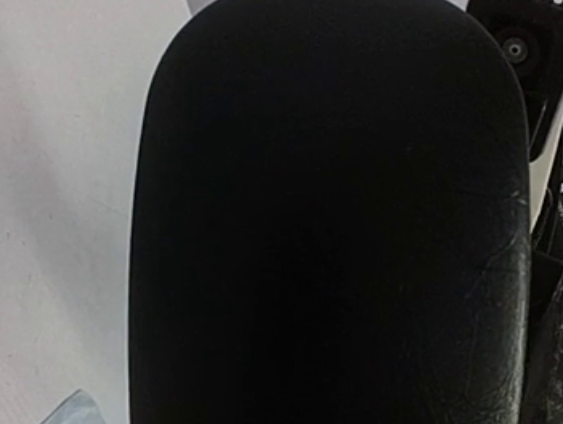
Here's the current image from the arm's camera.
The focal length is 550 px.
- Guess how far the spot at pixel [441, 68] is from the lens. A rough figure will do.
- 8 cm
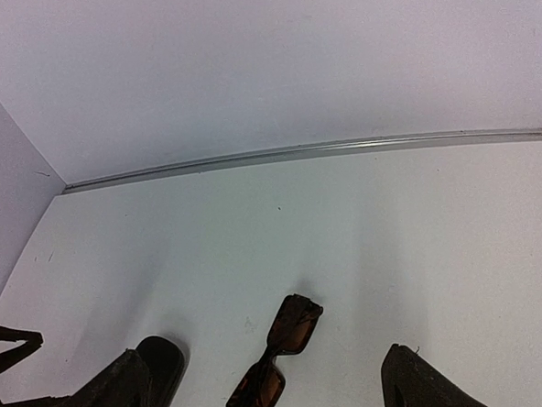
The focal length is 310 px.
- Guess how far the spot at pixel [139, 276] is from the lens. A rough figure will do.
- 43 cm
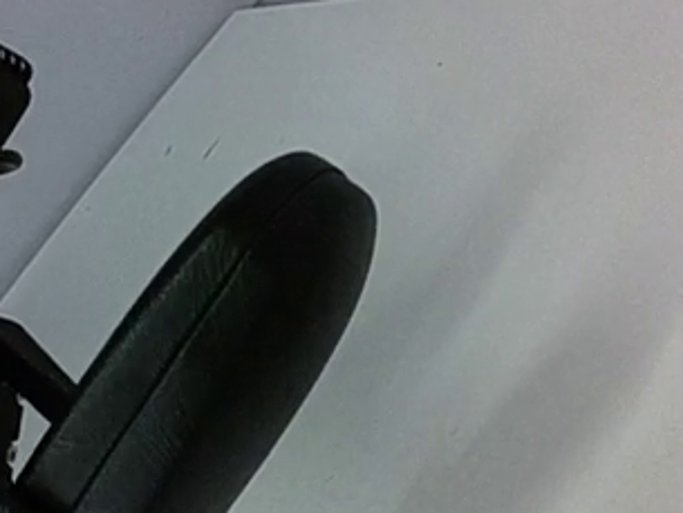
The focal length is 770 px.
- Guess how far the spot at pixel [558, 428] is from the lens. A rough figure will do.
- 31 cm
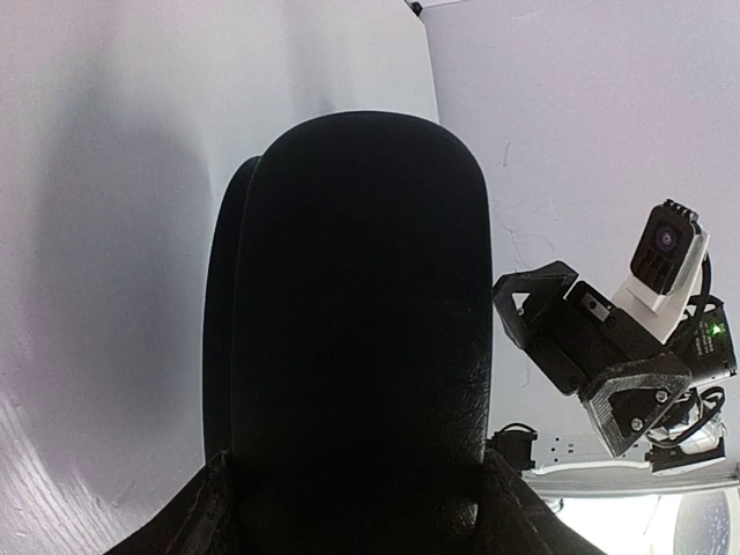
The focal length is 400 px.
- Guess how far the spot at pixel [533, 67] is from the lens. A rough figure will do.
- 59 cm
